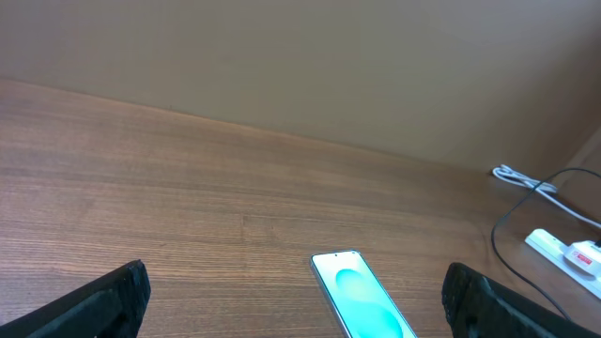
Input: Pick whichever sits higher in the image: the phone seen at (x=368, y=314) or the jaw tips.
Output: In the image, the jaw tips appear higher than the phone seen at (x=368, y=314).
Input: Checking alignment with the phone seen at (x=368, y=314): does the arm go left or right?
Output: Right!
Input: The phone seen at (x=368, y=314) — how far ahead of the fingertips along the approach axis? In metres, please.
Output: The phone seen at (x=368, y=314): 0.138 metres.
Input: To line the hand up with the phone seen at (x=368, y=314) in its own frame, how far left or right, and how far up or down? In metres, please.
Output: Go 0.068 metres right and 0.191 metres down.
